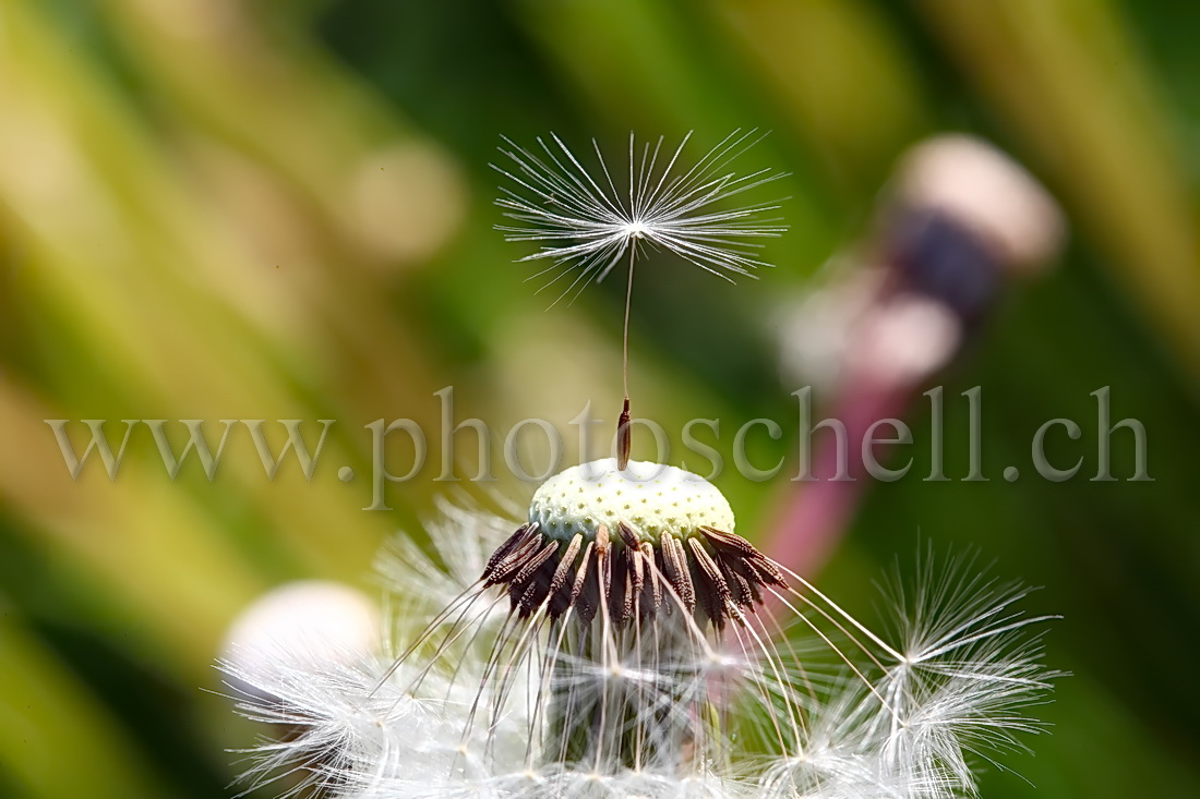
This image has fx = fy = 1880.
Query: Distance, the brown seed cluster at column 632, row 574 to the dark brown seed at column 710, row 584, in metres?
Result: 0.004m.
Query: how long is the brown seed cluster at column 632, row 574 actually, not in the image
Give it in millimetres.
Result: 13mm.
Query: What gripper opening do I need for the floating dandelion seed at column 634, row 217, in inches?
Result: 0.6in.
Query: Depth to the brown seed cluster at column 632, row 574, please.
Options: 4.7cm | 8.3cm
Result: 8.3cm
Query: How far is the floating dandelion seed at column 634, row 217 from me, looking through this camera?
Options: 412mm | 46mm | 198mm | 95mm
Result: 95mm
